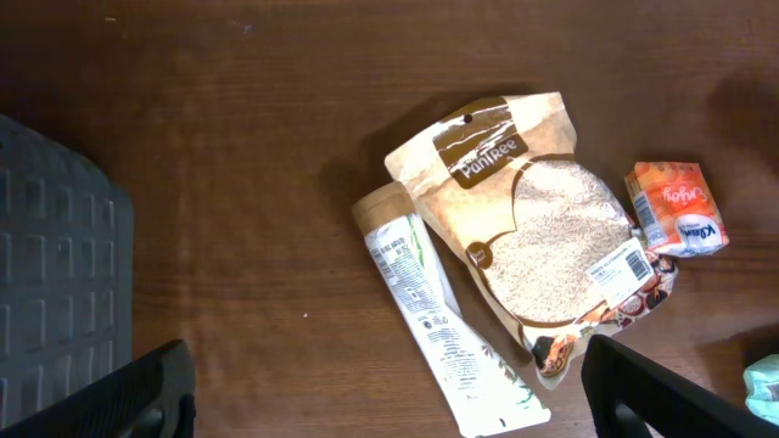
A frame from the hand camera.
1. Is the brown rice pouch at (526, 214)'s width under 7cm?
no
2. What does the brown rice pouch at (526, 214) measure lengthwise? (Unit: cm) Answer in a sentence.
I'd put the brown rice pouch at (526, 214) at 22.3cm.
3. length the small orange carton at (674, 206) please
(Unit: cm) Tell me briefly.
Around 8.0cm long.
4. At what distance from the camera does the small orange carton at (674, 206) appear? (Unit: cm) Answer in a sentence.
The camera is 31.2cm from the small orange carton at (674, 206).
